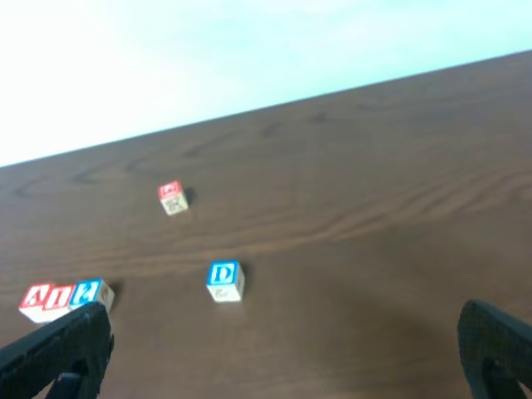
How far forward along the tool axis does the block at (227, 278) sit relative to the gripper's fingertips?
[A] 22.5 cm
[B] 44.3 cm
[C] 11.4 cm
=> A
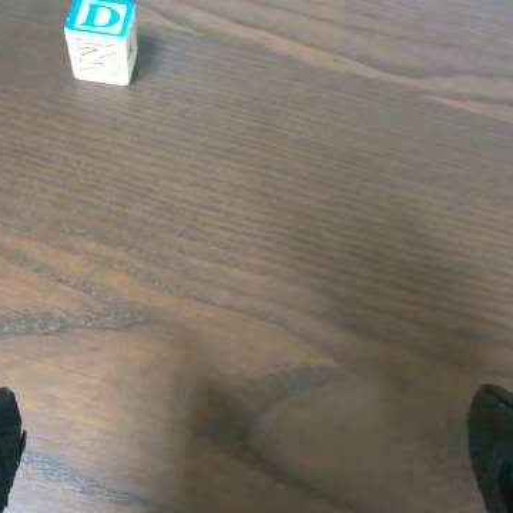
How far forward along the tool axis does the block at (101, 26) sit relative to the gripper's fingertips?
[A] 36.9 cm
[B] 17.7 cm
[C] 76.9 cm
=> B
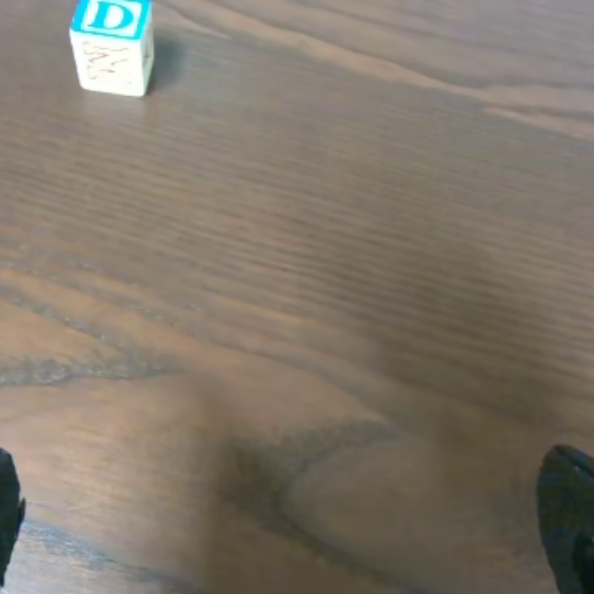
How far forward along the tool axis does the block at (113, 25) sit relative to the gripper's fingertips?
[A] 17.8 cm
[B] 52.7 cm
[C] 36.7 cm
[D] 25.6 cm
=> A
